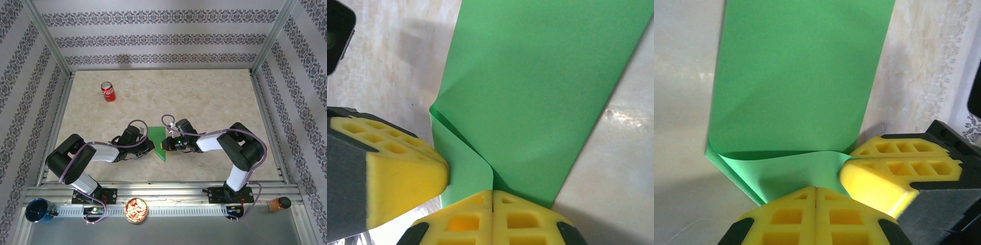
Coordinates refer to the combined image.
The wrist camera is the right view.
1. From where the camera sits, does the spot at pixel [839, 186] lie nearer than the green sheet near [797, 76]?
no
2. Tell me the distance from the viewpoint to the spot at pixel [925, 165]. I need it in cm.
approximately 11 centimeters
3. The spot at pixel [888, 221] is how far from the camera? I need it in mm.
approximately 63 millimeters
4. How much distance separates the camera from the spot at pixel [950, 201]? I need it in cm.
approximately 10 centimeters
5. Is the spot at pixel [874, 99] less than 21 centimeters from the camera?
yes
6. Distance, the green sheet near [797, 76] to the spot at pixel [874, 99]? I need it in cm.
approximately 8 centimeters
